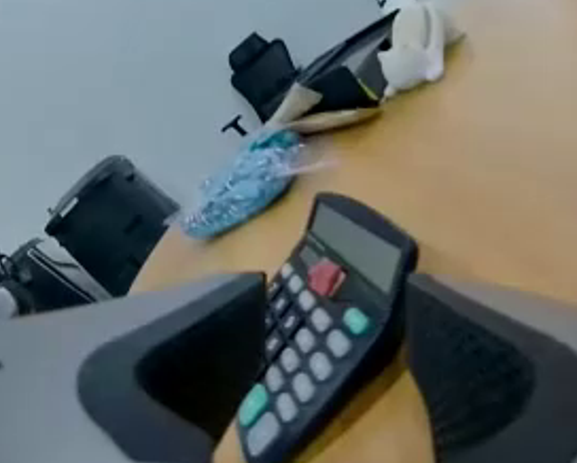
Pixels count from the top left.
Operator: Estimate, in the real 3D scene, the distance from the spot at (194, 145) to the spot at (531, 7). I need it in centimeters. Tell me briefly.
Robot: Roughly 221.1 centimetres in a straight line.
Operator: Quick one: depth of the calculator seen at (321, 330), in centimeters? Tell me briefly.
Robot: 18.8 centimetres.
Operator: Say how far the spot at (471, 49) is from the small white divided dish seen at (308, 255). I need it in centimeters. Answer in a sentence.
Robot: This photo doesn't show any small white divided dish.
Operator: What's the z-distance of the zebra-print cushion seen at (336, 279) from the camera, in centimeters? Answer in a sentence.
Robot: This image doesn't seem to have a zebra-print cushion in it.
